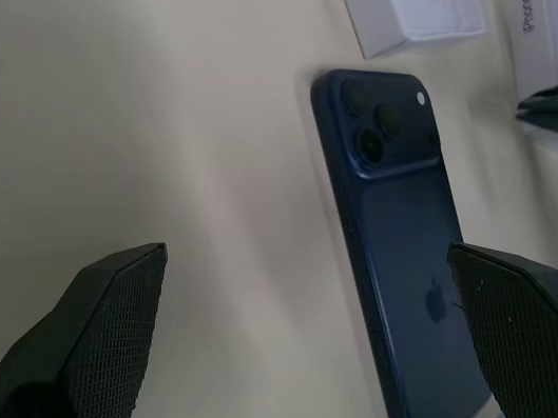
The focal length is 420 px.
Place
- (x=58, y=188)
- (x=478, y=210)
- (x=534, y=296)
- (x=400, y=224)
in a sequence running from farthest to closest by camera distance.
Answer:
(x=478, y=210) → (x=400, y=224) → (x=58, y=188) → (x=534, y=296)

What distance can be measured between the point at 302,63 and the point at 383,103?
0.132 feet

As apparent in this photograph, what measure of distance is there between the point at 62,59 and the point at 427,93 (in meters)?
0.16

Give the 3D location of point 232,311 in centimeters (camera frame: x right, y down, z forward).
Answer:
(-1.4, 3.0, 12.0)

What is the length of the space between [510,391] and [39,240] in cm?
10.0

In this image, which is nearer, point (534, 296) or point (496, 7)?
point (534, 296)

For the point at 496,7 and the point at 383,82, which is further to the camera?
the point at 496,7

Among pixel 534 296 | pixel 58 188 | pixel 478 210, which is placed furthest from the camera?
pixel 478 210

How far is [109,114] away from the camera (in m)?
0.10

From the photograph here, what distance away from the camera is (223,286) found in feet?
0.39

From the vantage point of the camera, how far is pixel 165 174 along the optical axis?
0.370 feet

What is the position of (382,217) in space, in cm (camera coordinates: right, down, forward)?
(4.1, 0.4, 16.4)

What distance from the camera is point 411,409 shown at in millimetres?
159

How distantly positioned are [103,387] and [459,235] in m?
0.18

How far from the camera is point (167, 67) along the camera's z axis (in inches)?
4.65

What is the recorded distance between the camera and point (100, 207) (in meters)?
0.10

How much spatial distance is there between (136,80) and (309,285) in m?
0.09

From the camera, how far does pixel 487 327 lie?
0.08m

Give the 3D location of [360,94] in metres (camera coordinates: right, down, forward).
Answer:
(0.032, -0.045, 0.165)

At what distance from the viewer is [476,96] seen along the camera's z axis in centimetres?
25.8

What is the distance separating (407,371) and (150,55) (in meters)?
0.14

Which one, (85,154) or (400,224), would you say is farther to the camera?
(400,224)

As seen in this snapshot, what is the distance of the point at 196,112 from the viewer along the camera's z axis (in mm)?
122
